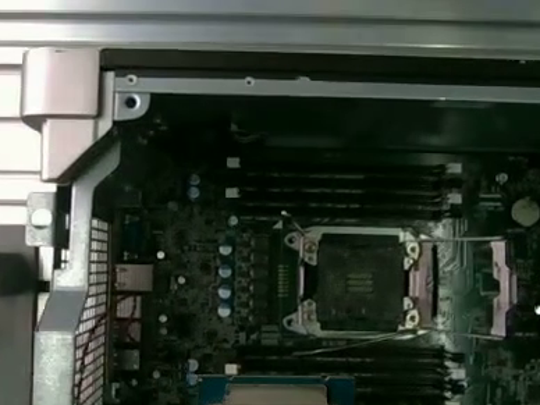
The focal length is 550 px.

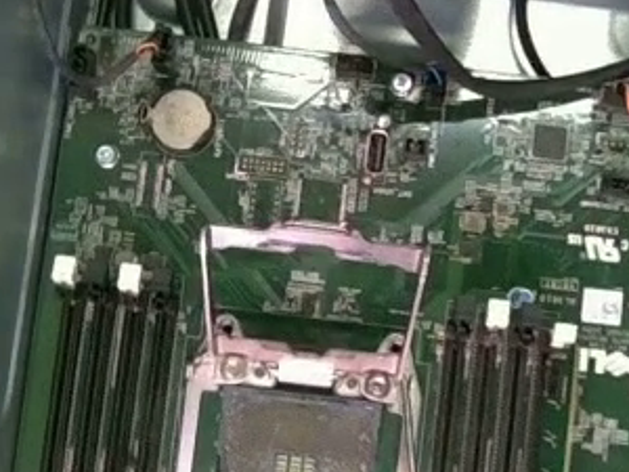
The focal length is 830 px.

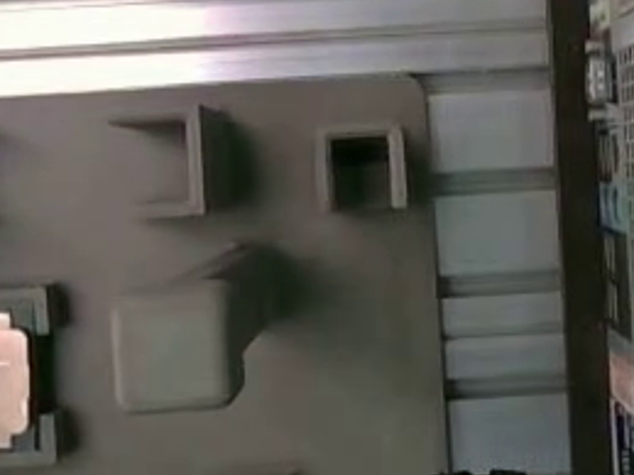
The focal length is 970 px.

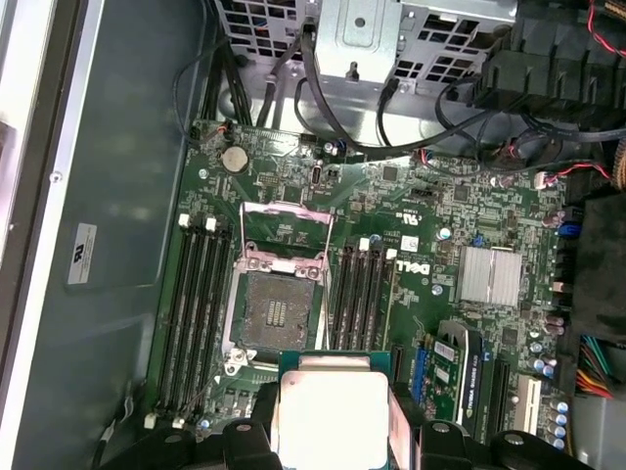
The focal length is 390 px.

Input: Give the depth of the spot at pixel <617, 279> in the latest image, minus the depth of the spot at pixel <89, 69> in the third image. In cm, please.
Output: -14.2 cm
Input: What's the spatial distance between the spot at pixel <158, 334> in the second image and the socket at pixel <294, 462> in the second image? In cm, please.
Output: 6.0 cm
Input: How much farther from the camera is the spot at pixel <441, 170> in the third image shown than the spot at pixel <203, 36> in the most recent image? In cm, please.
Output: 6.6 cm
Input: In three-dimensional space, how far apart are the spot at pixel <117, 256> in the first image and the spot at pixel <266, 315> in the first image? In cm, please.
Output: 10.7 cm
